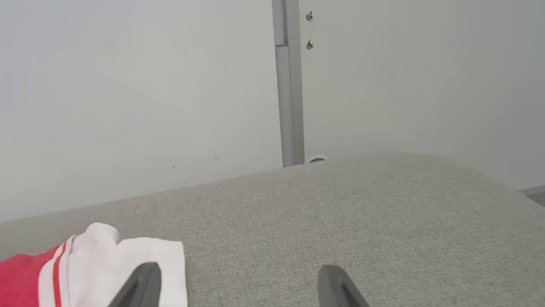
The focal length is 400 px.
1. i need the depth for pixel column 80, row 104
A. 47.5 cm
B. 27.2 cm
A
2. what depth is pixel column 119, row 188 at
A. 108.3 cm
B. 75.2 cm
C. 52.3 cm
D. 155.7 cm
C
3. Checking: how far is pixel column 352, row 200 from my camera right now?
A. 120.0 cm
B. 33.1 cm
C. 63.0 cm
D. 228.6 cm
B
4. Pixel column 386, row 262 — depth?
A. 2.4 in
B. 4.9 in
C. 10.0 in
C
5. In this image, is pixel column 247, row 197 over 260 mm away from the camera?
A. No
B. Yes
B
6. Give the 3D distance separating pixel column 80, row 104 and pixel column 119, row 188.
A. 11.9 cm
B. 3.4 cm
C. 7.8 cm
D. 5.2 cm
A
